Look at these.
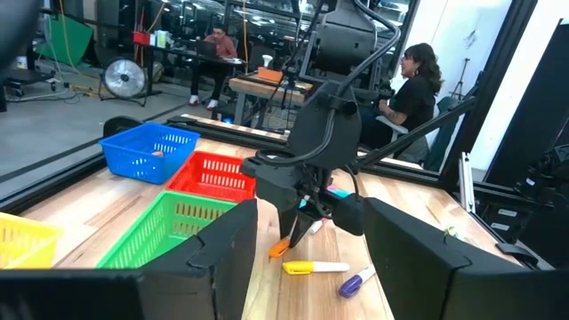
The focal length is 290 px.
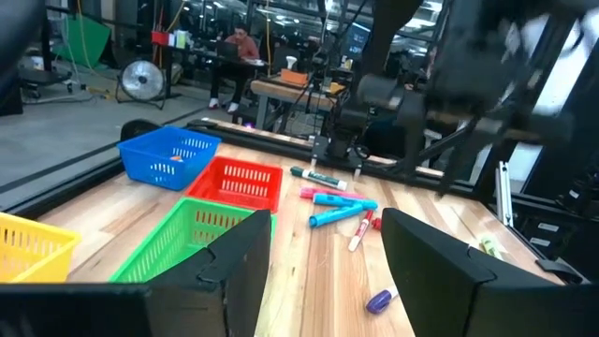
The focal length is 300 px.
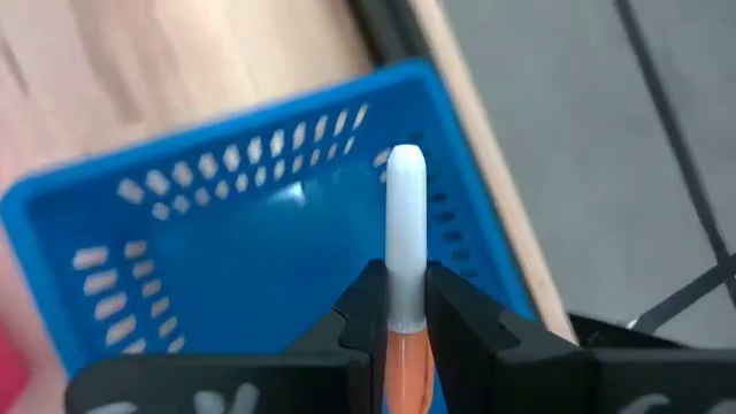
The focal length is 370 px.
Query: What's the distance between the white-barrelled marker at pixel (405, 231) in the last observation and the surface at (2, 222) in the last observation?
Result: 9.0 centimeters.
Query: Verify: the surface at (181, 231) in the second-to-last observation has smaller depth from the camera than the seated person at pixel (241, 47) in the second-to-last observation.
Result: Yes.
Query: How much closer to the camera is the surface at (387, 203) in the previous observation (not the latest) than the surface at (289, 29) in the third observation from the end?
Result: 325.6 centimeters.
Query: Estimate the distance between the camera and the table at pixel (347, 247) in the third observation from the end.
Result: 42.0 centimeters.
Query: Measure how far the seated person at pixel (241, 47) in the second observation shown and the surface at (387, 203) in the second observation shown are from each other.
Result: 334.0 centimeters.
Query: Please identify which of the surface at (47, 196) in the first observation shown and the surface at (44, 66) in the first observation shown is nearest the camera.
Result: The surface at (47, 196) in the first observation shown.
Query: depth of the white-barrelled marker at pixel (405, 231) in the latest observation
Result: 9.7 centimeters.
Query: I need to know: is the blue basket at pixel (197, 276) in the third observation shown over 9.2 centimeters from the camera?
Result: Yes.
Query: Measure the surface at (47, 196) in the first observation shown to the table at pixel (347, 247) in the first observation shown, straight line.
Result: 42.0 centimeters.
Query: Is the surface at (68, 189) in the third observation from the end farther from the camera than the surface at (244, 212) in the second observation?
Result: Yes.
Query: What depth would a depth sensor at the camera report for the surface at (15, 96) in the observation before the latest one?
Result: 287.0 centimeters.
